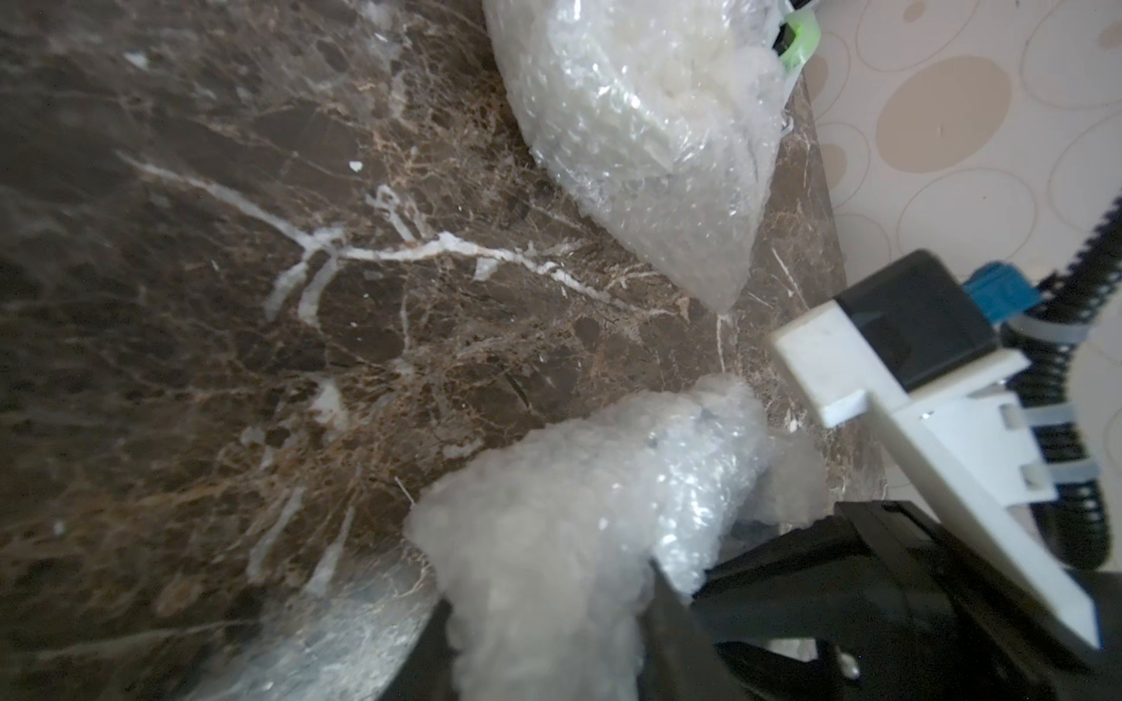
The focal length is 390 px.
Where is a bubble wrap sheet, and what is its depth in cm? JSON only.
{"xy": [644, 86], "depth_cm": 13.2}
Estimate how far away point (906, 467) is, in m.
0.123
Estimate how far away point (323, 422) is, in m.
0.120
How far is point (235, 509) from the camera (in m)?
0.105
